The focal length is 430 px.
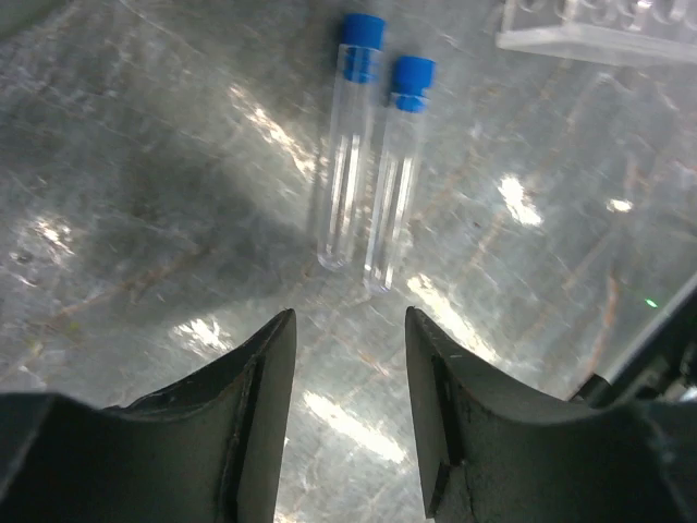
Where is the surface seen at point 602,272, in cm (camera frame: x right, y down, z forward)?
(14.3, 0.6, 24.4)

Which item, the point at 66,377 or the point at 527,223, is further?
the point at 527,223

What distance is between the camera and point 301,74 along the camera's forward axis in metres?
0.137

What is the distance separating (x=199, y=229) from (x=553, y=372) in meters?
0.223

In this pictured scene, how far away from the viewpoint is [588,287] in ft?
0.797

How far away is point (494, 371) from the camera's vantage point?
0.089 m

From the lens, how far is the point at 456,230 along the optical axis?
0.187 metres

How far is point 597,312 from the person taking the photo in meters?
0.256

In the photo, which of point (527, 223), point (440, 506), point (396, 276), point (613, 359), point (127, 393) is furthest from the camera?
point (613, 359)

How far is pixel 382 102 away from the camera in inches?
5.97

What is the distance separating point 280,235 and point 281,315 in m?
0.035

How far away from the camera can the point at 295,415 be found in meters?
0.187

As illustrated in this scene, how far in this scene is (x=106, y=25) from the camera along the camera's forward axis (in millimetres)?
112

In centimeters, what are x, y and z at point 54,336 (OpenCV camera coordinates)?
(-9.5, 2.3, 13.4)

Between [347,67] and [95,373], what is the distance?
0.432ft

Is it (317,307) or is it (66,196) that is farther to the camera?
(317,307)

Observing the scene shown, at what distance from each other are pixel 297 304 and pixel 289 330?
0.131 ft
